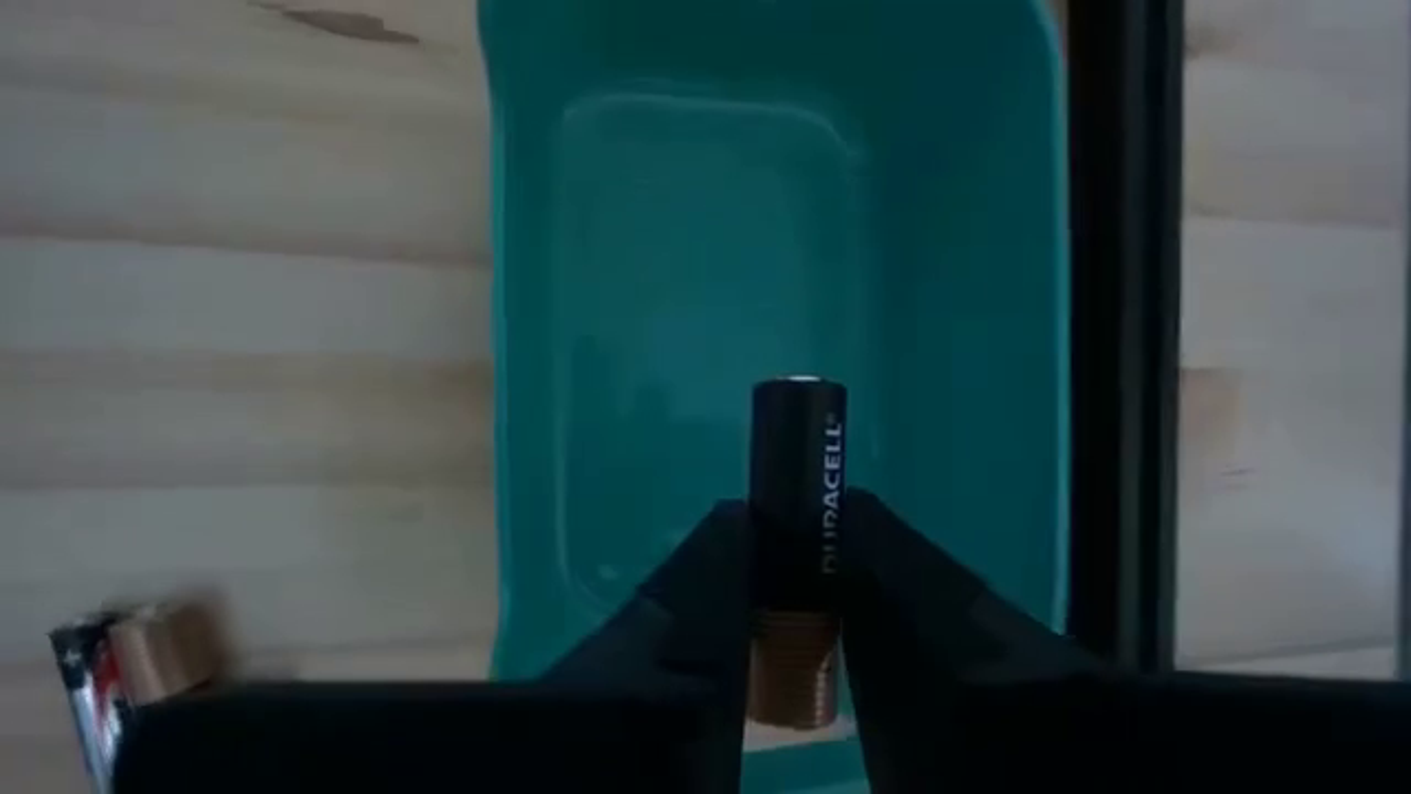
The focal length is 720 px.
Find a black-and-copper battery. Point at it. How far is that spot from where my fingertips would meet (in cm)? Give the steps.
Where the fingertips would meet: pixel (781, 522), depth ≈ 10.9 cm
Black-and-copper battery: pixel (801, 404), depth ≈ 9.4 cm
Ahead = object depth - fingertip depth = 9.4 - 10.9 = -1.5 cm
Right of the fingertips ≈ 0.1 cm
Down from the fingertips ≈ -1.8 cm
Straight-line distance = √(ahead² + right² + down²) = √((-1.5)² + 0.1² + (-1.8)²) = 2.3 cm
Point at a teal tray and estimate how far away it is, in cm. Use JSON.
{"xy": [781, 188], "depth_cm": 17.9}
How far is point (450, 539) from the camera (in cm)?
16.6
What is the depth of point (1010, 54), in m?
0.139
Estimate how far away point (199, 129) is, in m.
0.152
